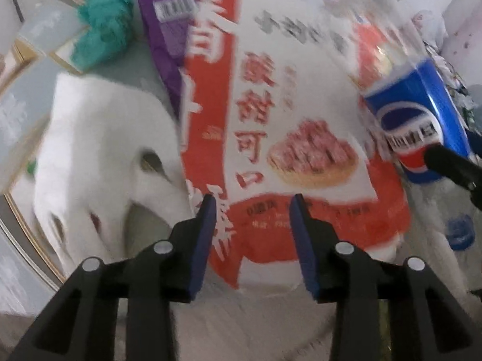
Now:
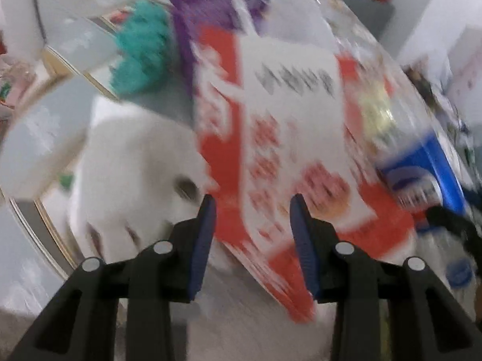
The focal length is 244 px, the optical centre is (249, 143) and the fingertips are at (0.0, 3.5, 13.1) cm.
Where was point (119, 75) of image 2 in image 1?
[79, 49]
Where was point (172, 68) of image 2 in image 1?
[134, 33]
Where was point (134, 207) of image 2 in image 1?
[96, 186]
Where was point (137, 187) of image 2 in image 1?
[99, 164]
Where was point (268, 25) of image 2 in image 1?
out of view
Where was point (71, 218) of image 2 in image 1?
[36, 206]
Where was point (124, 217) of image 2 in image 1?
[86, 198]
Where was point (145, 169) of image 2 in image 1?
[107, 143]
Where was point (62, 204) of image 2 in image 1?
[29, 193]
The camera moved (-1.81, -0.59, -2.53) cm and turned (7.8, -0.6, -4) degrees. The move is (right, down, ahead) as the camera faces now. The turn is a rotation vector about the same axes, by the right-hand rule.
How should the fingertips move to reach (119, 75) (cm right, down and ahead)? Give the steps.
In image 1: (79, 49)
Lens distortion: too large to triangulate
Depth by eye ≈ 20.4 cm
Right of the camera ≈ -12.5 cm
Down from the camera ≈ -6.5 cm
From the fingertips = (right, down, depth) - fingertips = (-12.5, -6.5, 20.4) - (0.0, 3.5, 13.1) = (-12.5, -10.0, 7.3) cm
Between the fingers? no
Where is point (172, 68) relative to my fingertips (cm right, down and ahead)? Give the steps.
In image 1: (134, 33)
Lens distortion: too large to triangulate
Depth by eye ≈ 25.9 cm
Right of the camera ≈ -8.9 cm
Down from the camera ≈ -8.6 cm
From the fingertips = (right, down, depth) - fingertips = (-8.9, -8.6, 25.9) - (0.0, 3.5, 13.1) = (-8.9, -12.1, 12.8) cm
Between the fingers? no
